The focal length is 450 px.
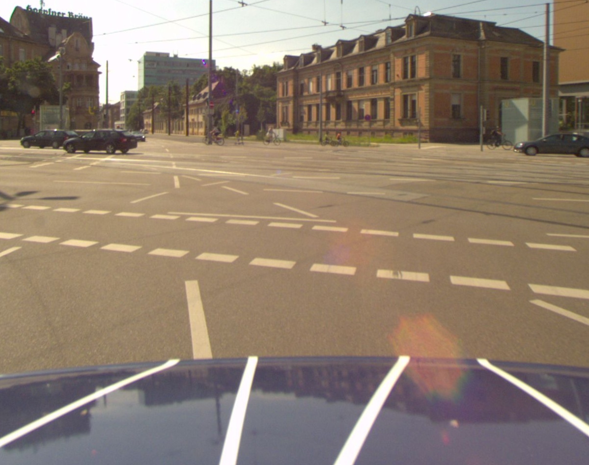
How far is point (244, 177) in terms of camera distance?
15.3 metres

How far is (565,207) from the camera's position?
9.84 m

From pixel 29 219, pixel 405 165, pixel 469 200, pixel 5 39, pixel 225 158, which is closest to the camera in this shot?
pixel 29 219

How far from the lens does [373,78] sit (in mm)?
53699

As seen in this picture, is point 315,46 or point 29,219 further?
point 315,46

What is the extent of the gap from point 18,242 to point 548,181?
47.0ft

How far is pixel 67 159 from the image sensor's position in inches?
830

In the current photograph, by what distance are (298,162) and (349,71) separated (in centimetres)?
4216

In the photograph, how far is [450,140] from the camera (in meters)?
46.9

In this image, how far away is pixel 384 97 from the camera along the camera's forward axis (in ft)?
171

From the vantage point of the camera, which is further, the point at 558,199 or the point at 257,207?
the point at 558,199

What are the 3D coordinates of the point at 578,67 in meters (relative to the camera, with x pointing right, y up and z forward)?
(36.91, 21.67, 58.93)

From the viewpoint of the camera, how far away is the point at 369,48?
53.9 meters

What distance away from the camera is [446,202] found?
10279 mm

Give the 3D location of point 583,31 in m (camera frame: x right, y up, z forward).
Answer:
(37.22, 26.06, 57.39)

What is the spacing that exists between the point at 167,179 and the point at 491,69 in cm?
4432

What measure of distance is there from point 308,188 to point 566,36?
64287 mm

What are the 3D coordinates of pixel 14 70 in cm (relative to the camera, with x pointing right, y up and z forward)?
(-3766, 2102, 5350)

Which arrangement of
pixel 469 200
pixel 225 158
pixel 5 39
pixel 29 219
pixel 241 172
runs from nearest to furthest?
1. pixel 29 219
2. pixel 469 200
3. pixel 241 172
4. pixel 225 158
5. pixel 5 39

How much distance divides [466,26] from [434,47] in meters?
7.48

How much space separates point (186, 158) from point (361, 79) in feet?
130

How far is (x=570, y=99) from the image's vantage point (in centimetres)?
7611

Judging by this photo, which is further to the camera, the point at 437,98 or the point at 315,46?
the point at 315,46
